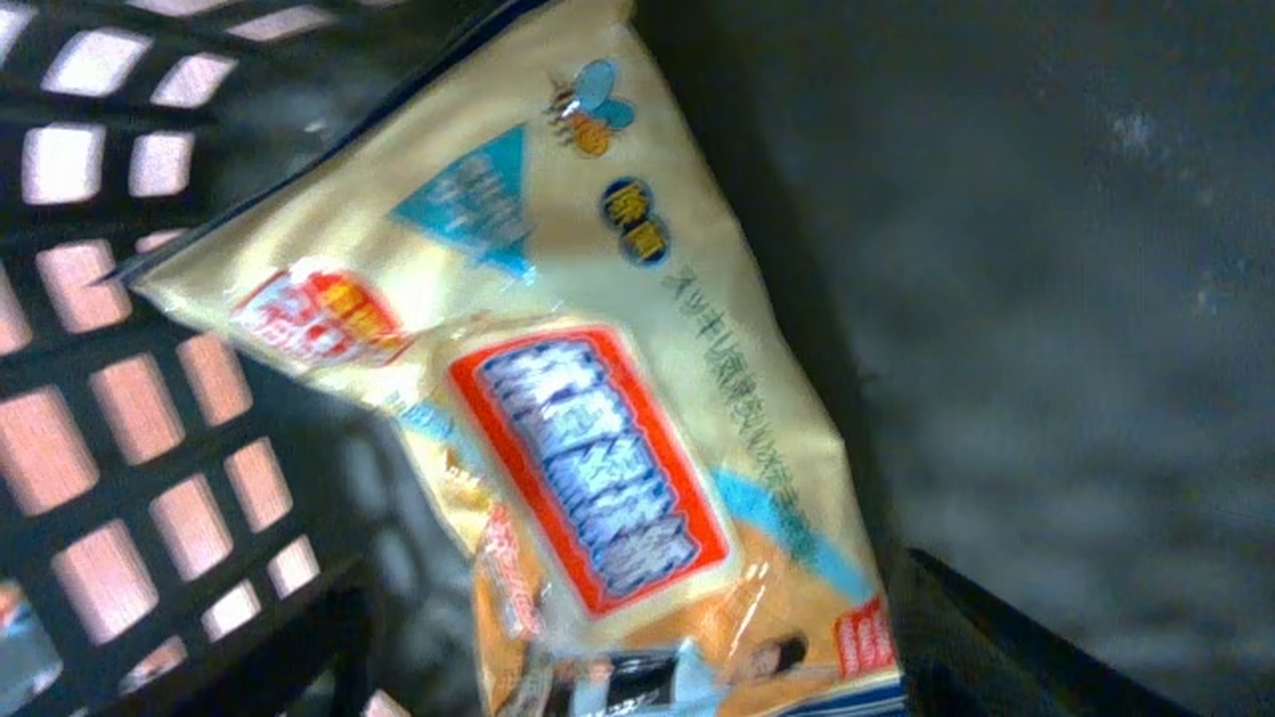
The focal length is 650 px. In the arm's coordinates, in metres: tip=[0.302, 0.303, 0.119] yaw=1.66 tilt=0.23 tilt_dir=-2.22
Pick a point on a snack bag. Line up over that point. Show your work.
Snack bag: at (489, 275)
Spot straight below the gripper: (679, 427)
Offset right in the image ≈ -0.039 m
Offset up in the image ≈ 0.038 m
Image right, in the arm's axes = (cos(yaw), sin(yaw)) = (cos(1.66), sin(1.66)) = (-0.089, 0.996)
Image up, in the arm's axes = (-sin(yaw), cos(yaw)) = (-0.996, -0.089)
Move = offset right × image right + offset up × image up = -0.039 × (-0.089, 0.996) + 0.038 × (-0.996, -0.089) = (-0.034, -0.042) m
Target = tip + move = (0.302, 0.303) + (-0.034, -0.042) = (0.268, 0.261) m
Length of the move = √((-0.034)² + (-0.042)²) = 0.054 m
Lined up before the move (within 0.02 m)? 0.054 ≥ 0.02, so no
